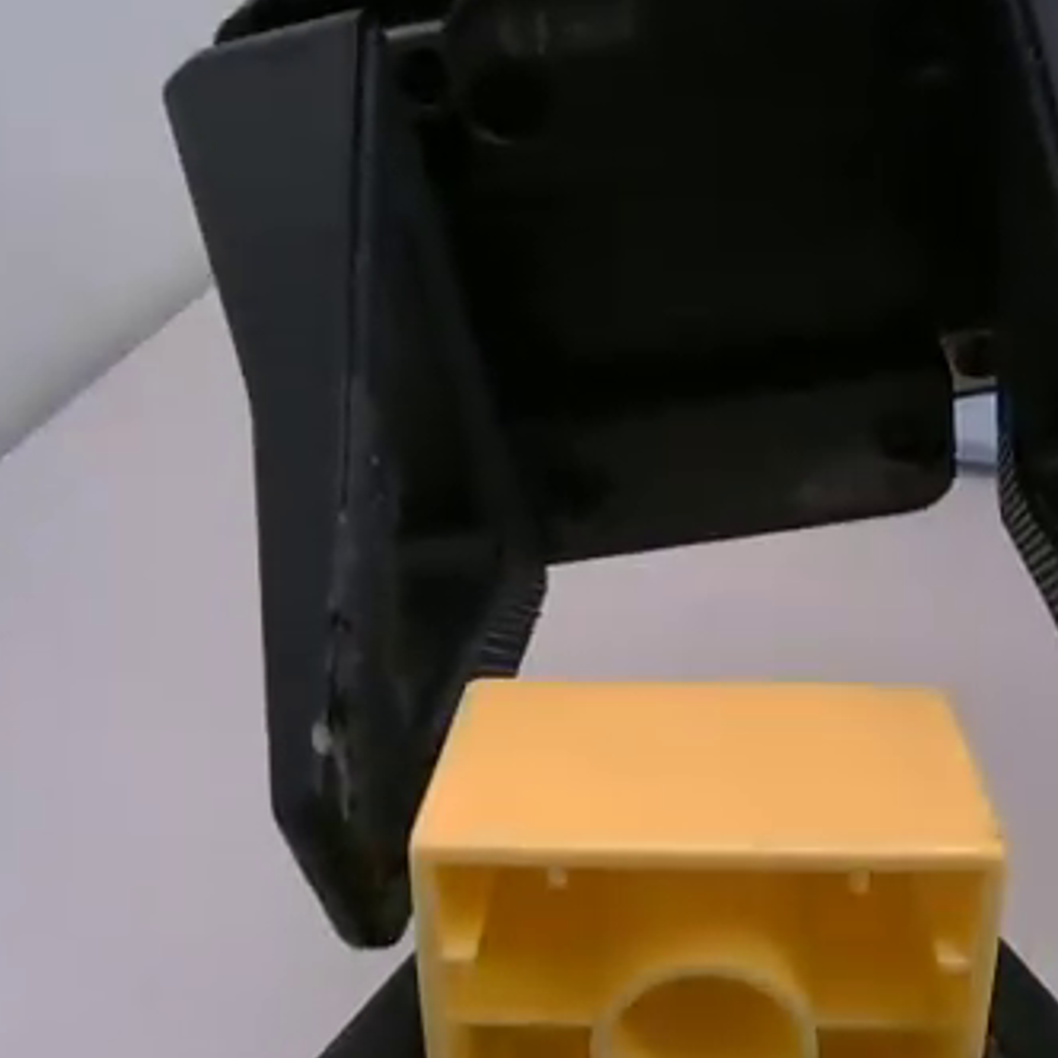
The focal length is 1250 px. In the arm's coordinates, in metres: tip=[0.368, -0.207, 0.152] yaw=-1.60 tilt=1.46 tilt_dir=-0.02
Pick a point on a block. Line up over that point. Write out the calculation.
Block: at (712, 868)
Going straight down, the gripper lands at: (702, 992)
Gap right in the picture ≈ 0.002 m
Gap up in the picture ≈ -0.014 m (measured parallel to the ground, though from here the point appears above the landing spot)
Picture right, in the arm's axes = (cos(yaw), sin(yaw)) = (cos(-1.60), sin(-1.60)) = (-0.029, -1.000)
Picture up, in the arm's axes = (-sin(yaw), cos(yaw)) = (1.000, -0.029)
Move = gap right * picture right + gap up * picture up = 0.002 * (-0.029, -1.000) + (-0.014) * (1.000, -0.029) = (-0.014, -0.002) m
Goal = tip + move = (0.368, -0.207) + (-0.014, -0.002) = (0.354, -0.209) m
Distance to move = sqrt((-0.014)^2 + (-0.002)^2) = 0.014 m
Lined up already (within 0.02 m)? 0.014 < 0.02, so yes
